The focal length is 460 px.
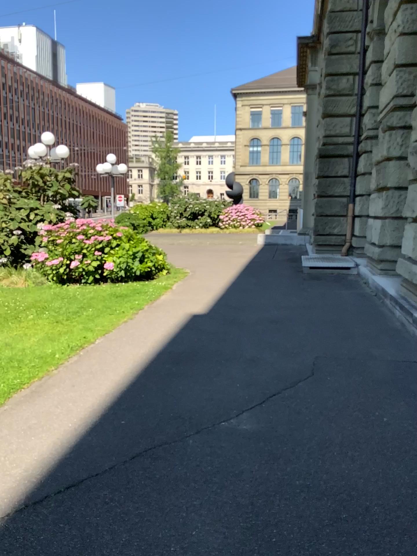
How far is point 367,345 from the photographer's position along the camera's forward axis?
4805mm

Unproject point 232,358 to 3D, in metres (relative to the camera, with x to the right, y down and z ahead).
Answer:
(0.24, 0.85, 4.47)

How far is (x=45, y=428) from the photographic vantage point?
3.09 m

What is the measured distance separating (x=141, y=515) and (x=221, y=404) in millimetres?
1309

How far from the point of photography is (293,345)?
4832mm

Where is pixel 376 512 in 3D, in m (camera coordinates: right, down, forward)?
(0.83, 1.19, 2.25)

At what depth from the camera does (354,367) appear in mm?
4215

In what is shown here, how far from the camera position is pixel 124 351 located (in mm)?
4609

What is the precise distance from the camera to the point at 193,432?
3.05m

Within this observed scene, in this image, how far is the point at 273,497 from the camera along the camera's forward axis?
2381 millimetres

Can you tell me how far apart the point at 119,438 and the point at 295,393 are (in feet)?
4.81

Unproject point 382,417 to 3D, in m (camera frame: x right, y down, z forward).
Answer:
(1.24, 1.03, 3.25)

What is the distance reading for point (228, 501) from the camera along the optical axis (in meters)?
2.35

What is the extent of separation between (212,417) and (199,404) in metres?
0.23

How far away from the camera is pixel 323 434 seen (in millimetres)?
3012

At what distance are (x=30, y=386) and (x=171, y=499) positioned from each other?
1890 millimetres

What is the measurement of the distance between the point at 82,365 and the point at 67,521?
209 centimetres
